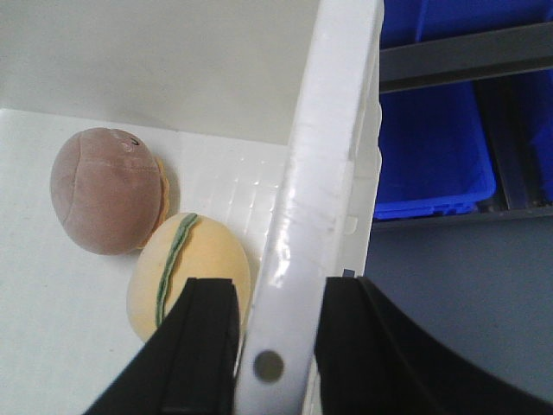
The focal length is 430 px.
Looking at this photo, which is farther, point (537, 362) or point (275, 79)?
point (537, 362)

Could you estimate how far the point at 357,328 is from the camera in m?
0.086

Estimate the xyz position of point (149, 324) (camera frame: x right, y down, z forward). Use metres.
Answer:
(-0.078, 0.082, 0.264)

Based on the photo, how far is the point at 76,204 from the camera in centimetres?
29.4

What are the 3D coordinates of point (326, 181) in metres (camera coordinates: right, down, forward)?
(0.014, -0.003, 0.111)

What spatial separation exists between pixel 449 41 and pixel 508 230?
31.02 inches

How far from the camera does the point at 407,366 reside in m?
0.071

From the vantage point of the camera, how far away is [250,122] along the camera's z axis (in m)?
0.316

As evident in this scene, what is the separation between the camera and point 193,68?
0.261m

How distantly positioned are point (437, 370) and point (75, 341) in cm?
33.3

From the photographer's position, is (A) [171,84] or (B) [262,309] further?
(A) [171,84]

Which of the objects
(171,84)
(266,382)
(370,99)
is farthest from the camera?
(171,84)

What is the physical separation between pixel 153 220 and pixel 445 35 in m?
0.316

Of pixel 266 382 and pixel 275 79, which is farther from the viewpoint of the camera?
pixel 275 79

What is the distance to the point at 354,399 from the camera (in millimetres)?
68

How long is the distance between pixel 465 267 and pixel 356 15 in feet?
3.384

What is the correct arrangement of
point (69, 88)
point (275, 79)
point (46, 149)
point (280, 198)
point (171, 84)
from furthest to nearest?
point (46, 149)
point (69, 88)
point (171, 84)
point (275, 79)
point (280, 198)

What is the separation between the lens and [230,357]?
8.4 cm

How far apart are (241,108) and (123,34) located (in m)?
0.088

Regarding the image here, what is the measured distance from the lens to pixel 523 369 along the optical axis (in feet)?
3.281

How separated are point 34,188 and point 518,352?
107.6 centimetres

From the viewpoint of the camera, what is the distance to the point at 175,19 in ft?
0.726

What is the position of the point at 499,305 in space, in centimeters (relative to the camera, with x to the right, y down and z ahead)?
(51.8, 25.9, 97.6)
